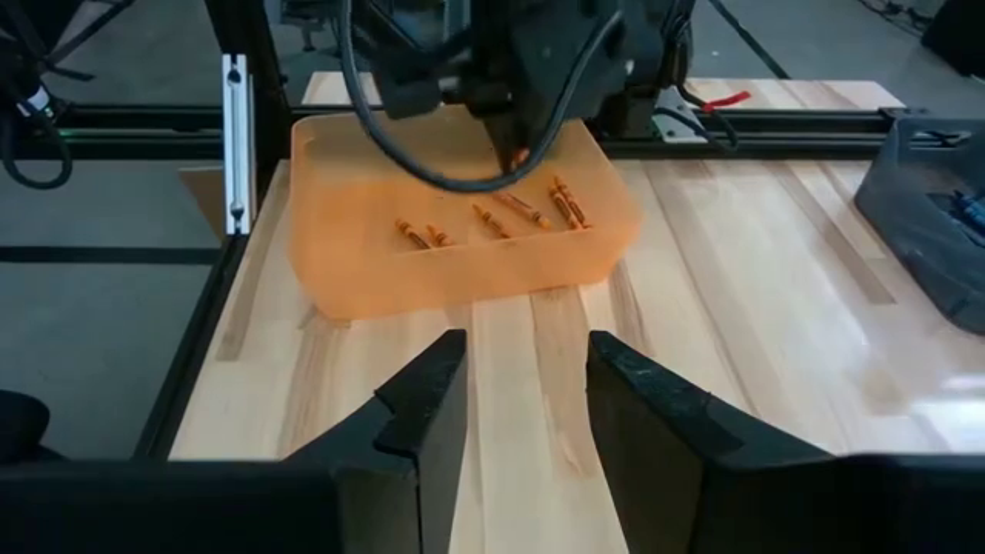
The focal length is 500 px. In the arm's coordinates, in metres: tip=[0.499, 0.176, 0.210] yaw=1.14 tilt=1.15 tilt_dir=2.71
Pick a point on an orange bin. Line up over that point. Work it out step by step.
Orange bin: pixel (371, 276)
Spot straight below the gripper: below the image
Gap right in the image ≈ -0.090 m
Gap up in the image ≈ 0.177 m
Image right, in the arm's axes = (cos(yaw), sin(yaw)) = (cos(1.14), sin(1.14)) = (0.418, 0.909)
Image up, in the arm's axes = (-sin(yaw), cos(yaw)) = (-0.909, 0.418)
Move = gap right × image right + gap up × image up = -0.090 × (0.418, 0.909) + 0.177 × (-0.909, 0.418) = (-0.199, -0.008) m
Goal = tip + move = (0.499, 0.176) + (-0.199, -0.008) = (0.300, 0.168) m
Length of the move = √((-0.199)² + (-0.008)²) = 0.199 m
Lined up before moving (within 0.02 m)? 0.199 ≥ 0.02, so no
